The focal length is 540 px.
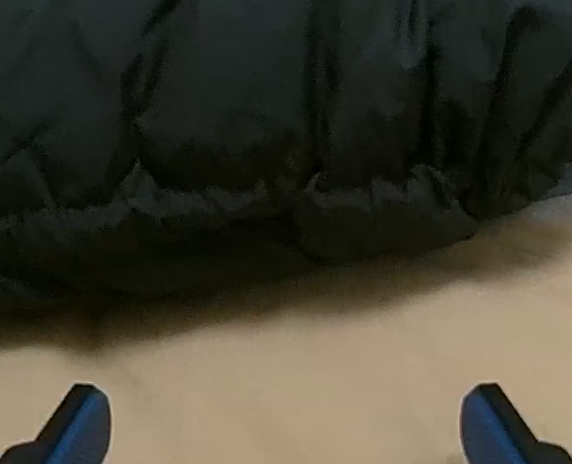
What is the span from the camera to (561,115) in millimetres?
152

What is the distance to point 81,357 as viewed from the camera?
0.170m

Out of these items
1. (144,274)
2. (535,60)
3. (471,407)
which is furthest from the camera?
(144,274)

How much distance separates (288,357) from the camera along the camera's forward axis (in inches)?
6.35

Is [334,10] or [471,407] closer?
[471,407]

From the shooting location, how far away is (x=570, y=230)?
0.625 ft

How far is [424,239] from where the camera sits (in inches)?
6.78

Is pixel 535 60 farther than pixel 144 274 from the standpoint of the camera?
No

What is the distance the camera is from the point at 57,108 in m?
0.150

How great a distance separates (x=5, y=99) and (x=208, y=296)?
9.6 centimetres

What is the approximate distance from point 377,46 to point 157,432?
0.126 meters

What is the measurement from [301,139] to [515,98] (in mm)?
65

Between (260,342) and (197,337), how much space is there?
0.069ft

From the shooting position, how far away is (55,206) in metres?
0.155

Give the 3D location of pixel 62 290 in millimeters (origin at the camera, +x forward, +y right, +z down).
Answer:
(172, -75, 19)

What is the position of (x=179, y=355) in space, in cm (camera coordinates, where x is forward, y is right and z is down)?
(16.7, -3.4, 3.9)

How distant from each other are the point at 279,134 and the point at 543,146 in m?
0.083

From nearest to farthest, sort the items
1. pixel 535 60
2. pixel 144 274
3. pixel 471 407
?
pixel 471 407 → pixel 535 60 → pixel 144 274

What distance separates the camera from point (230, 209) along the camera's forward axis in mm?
155

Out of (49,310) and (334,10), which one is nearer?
(334,10)

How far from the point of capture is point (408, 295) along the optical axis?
17.6 cm

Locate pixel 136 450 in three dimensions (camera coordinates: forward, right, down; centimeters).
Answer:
(13.9, -4.2, 6.1)

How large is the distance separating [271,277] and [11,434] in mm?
101
